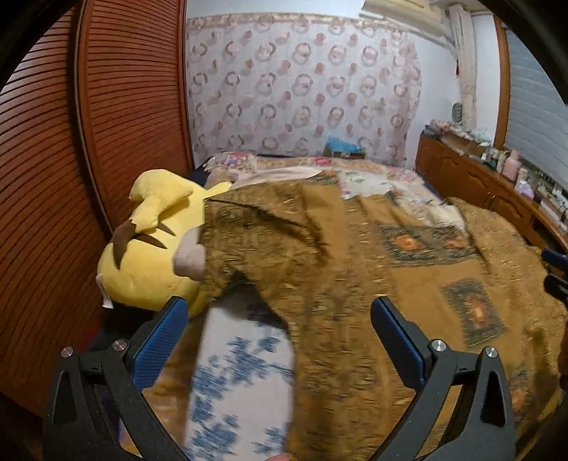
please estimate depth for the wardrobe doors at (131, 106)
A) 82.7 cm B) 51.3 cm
B) 51.3 cm
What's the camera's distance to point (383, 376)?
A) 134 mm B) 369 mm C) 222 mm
A) 134 mm
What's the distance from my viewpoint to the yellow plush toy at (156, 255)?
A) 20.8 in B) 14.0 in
B) 14.0 in
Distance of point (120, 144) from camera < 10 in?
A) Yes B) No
B) No
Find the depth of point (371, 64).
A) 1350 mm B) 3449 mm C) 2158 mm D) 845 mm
A) 1350 mm
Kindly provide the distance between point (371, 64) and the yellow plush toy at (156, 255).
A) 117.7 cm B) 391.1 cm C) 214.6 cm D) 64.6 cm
C) 214.6 cm
